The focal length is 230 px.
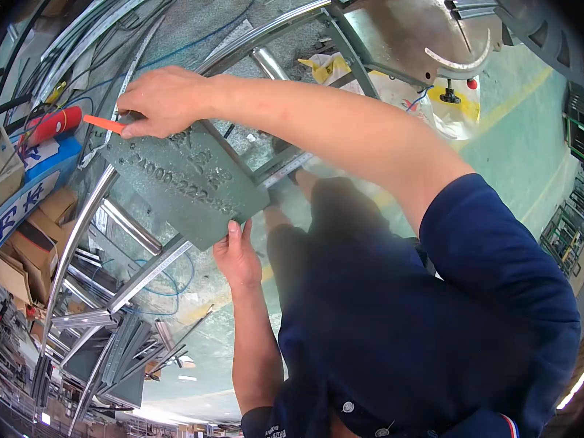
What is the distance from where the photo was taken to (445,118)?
0.70 metres

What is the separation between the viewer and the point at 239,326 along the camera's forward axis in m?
0.38

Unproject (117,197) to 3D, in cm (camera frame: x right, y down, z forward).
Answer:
(-103.6, -14.6, 104.1)

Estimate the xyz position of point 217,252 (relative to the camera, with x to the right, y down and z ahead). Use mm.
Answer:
(-139, 61, 399)

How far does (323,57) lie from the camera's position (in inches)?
34.58

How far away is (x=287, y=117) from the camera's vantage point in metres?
0.21

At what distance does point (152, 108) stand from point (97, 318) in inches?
31.57

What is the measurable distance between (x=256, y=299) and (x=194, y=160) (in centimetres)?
26.5

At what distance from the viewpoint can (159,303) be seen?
149.8 cm

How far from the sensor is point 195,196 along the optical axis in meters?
0.34

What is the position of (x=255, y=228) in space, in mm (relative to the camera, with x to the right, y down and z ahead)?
(-223, 57, 1374)

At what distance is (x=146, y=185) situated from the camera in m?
0.32

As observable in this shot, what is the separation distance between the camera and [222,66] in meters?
0.30

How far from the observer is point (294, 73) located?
0.92 meters

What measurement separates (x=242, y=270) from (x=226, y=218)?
0.10 m

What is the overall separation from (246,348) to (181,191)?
0.984ft

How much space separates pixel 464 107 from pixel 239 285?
1.01 m
